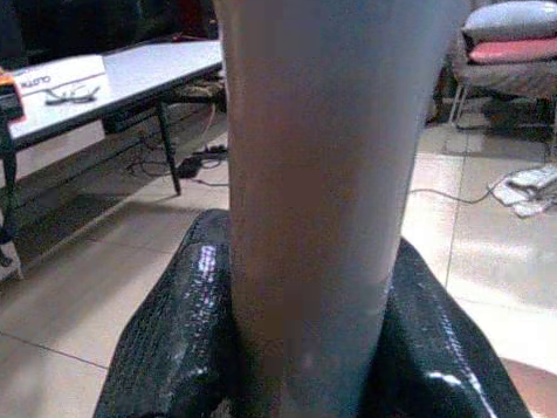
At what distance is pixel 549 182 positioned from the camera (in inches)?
58.68

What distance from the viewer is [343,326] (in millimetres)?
59

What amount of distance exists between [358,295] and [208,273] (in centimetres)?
1.9

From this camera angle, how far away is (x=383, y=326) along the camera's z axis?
6.2cm

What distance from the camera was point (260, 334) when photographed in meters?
0.061

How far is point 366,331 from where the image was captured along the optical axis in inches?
2.39

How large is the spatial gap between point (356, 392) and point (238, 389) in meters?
0.016

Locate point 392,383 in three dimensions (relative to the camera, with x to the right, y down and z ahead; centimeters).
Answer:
(1.3, 2.1, 5.8)

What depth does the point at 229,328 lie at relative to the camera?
61 mm

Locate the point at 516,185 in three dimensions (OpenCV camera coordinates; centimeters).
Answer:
(76.4, -7.6, 157.6)

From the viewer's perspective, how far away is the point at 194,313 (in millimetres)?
60

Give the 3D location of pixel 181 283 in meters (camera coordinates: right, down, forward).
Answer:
(-0.013, 0.010, 0.063)

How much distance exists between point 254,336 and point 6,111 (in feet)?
3.044

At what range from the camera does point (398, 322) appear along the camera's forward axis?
5.9cm

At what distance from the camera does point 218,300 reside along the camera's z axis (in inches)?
2.42
